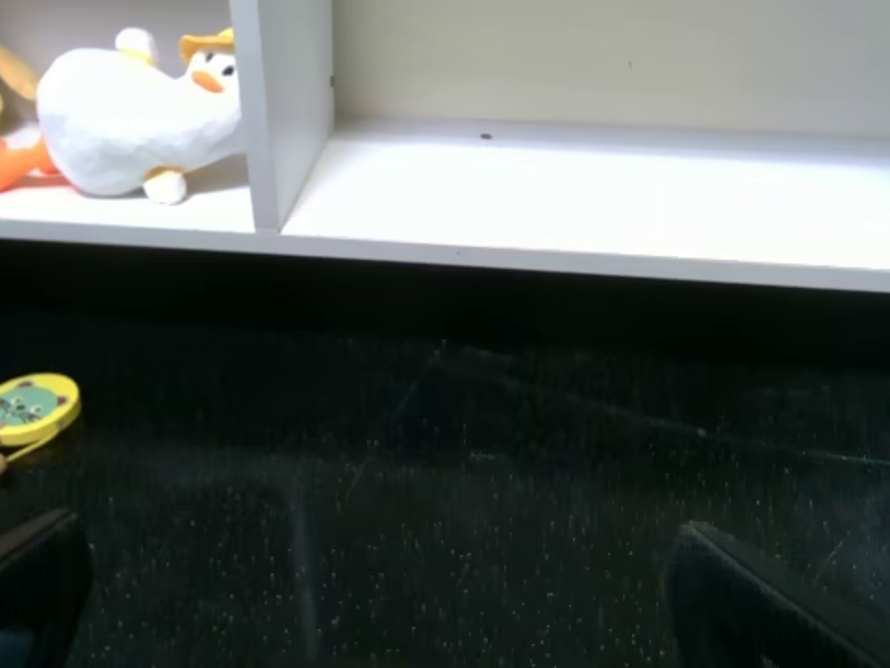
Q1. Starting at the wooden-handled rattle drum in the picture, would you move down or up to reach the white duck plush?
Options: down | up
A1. up

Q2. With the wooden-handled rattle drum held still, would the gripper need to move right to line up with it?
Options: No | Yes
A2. No

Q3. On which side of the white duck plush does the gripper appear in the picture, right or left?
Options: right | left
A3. right

